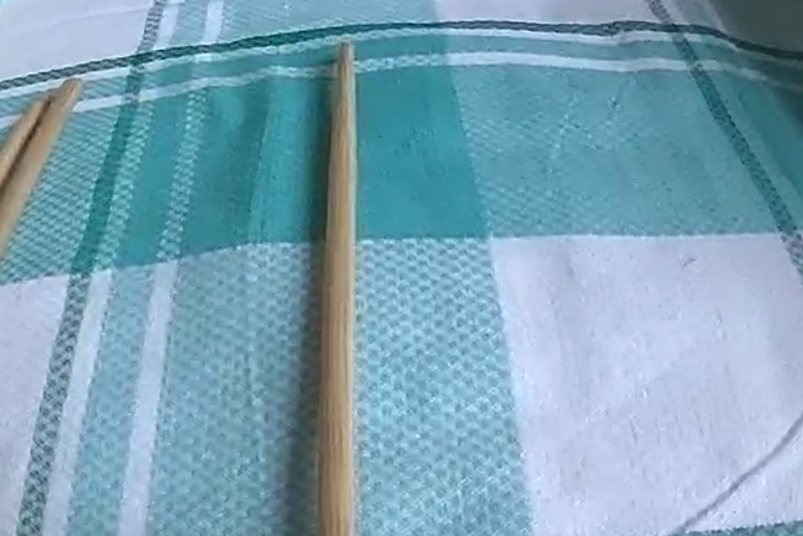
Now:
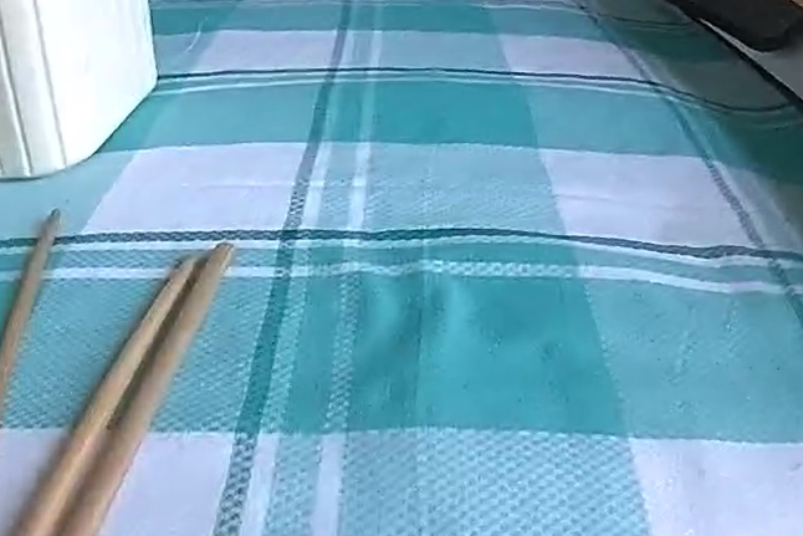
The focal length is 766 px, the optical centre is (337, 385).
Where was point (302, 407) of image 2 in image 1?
[137, 237]
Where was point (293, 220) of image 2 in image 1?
[147, 43]
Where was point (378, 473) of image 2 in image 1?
[207, 299]
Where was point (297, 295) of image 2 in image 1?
[143, 120]
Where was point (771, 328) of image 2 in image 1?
[670, 108]
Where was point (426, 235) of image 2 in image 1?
[284, 40]
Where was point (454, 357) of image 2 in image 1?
[298, 164]
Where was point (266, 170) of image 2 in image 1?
out of view
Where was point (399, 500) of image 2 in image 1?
[228, 326]
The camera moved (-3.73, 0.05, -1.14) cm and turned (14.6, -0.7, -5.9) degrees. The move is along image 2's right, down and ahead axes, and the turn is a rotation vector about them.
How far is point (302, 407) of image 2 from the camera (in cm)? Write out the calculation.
In image 1: (137, 237)
Lens distortion: small
With the camera's turn undone = (137, 237) rotated by (-14.6, 0.7, 5.9) degrees = (157, 415)
Shift in x = 157 − 302 = -145 px
Pixels from centre = 157 − 337 = -180 px
Depth = (focal length × move right − pixels from centre × move ahead) ÷ shift = (766 × (-3.73) − (-180) × (-1.14)) ÷ (-145) = (-2857.18 − 205.2) ÷ (-145) = -3062.38 ÷ (-145) = 21.1 cm
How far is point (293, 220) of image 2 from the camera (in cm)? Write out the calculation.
In image 1: (147, 43)
Lens distortion: too large to triangulate
Estimated depth ≈ 27.3 cm
